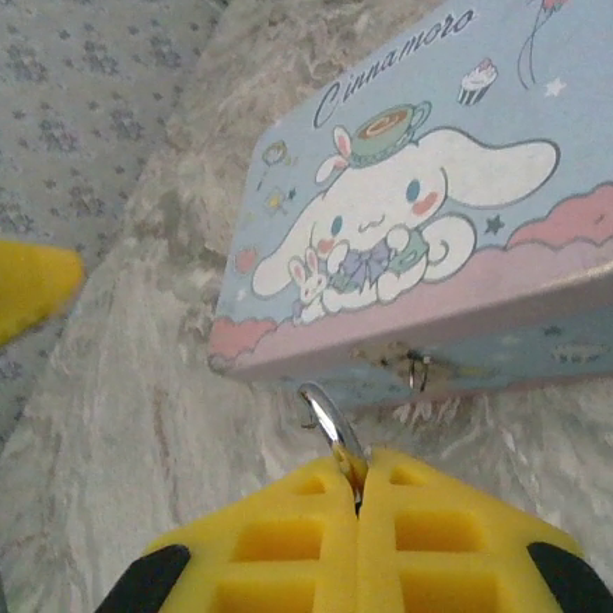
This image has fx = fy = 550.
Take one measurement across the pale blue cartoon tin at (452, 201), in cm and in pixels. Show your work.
True size ≈ 14.0 cm
Opposite edges: (428, 17), (477, 389)
Size in the image = sqrt((477 - 428)^2 + (389 - 17)^2) = 375 px
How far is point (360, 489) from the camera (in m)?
0.080
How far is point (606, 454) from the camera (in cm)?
17.2
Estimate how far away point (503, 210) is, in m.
0.143
